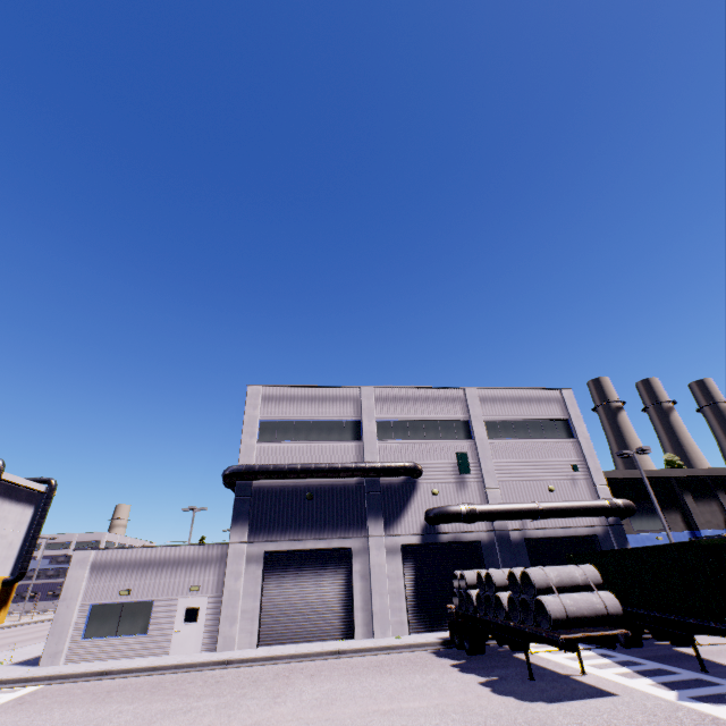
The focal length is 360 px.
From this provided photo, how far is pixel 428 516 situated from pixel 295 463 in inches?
349

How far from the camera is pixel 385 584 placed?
809 inches

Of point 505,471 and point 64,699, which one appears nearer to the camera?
point 64,699

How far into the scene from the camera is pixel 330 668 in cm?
1483

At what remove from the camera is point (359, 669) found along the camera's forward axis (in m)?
14.4

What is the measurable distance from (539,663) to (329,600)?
10.9 metres

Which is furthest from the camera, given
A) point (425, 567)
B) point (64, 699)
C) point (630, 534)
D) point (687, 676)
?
point (630, 534)

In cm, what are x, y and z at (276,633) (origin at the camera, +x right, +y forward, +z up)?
(-460, 1923, -1434)

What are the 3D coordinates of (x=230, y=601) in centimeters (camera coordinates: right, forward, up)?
(-701, 1927, -1267)

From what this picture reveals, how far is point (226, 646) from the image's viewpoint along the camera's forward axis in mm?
18328

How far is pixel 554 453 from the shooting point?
85.9ft

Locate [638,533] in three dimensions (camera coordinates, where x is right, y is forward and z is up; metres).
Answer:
(26.05, 34.38, -16.17)

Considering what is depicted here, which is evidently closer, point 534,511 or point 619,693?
point 619,693

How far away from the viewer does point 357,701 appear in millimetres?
10812

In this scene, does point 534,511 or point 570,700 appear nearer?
point 570,700

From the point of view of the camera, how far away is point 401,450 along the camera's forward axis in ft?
81.5

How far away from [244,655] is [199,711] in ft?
23.6

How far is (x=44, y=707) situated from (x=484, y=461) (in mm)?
23418

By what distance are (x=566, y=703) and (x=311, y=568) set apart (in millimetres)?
14304

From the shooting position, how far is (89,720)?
10.5m

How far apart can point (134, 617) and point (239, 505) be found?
7056 mm

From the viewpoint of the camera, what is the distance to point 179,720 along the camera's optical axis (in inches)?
399

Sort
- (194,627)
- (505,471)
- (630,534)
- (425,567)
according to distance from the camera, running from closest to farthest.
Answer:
(194,627), (425,567), (505,471), (630,534)
